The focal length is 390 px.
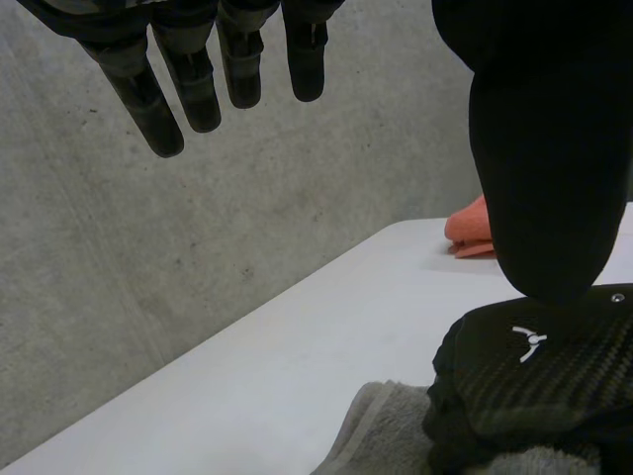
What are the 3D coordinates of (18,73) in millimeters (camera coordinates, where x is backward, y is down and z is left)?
(-547, -237, 425)

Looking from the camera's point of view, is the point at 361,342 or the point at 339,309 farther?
the point at 339,309

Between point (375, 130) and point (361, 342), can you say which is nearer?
point (361, 342)

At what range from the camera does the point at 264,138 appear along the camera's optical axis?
791 millimetres

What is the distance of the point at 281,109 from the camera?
81.7cm

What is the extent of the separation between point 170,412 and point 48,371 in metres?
0.212

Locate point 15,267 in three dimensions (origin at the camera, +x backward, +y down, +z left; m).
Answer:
(-0.543, 0.038, 0.427)

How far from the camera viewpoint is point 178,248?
0.684 m

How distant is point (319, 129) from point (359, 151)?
4.98 inches

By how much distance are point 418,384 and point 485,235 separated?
0.979 feet

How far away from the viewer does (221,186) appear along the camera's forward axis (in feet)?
2.405

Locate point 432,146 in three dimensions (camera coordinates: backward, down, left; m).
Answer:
(-1.132, -0.274, -0.337)

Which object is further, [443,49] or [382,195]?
[443,49]

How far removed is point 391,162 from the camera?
1022 mm

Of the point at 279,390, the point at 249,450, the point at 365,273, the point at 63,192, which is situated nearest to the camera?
the point at 249,450

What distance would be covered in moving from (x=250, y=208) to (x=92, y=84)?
0.331 meters

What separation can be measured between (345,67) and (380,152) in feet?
0.728

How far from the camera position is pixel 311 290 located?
758 millimetres

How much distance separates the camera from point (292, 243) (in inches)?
32.67

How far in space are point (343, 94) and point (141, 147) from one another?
1.603 feet

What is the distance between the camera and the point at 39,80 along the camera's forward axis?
0.562 meters

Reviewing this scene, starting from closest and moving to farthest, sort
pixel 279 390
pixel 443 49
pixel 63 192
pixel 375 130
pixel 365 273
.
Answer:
pixel 279 390, pixel 63 192, pixel 365 273, pixel 375 130, pixel 443 49

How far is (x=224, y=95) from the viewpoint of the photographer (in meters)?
0.734
